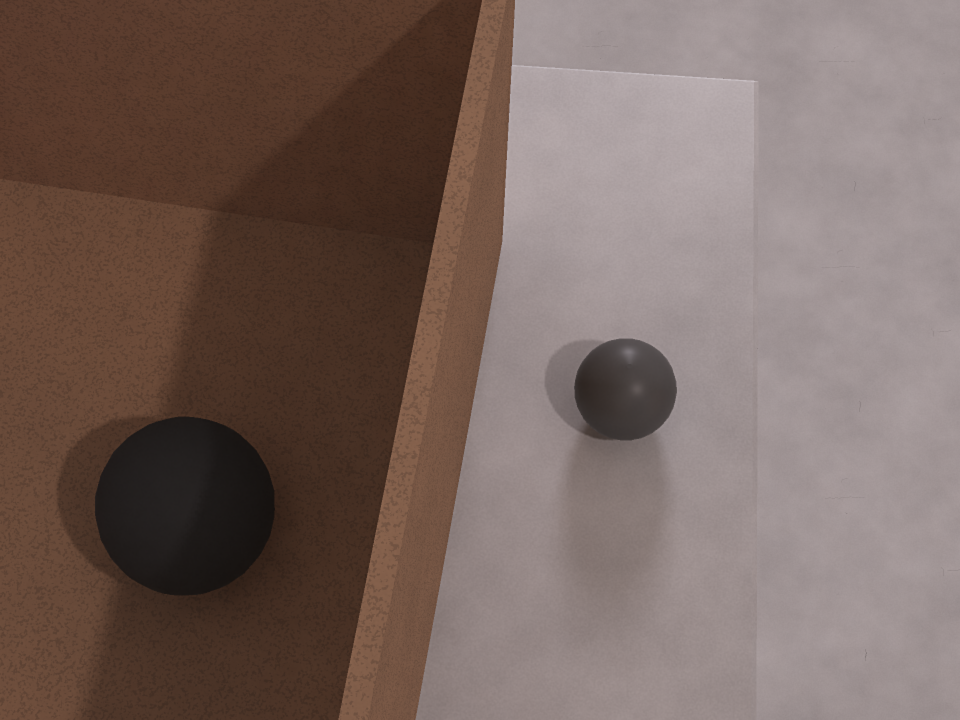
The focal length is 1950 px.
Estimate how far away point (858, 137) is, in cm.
153.8
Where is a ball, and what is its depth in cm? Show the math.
Location: (625, 389)
Edges: (574, 389), (676, 389)
Span in the image = 676 - 574 = 102 px
Actual span: about 3.4 cm
Distance = focal length * actual span / span in the image = 1950 * 3.4 / 102 = 65.0 cm
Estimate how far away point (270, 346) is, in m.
0.68
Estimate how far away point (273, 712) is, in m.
0.62
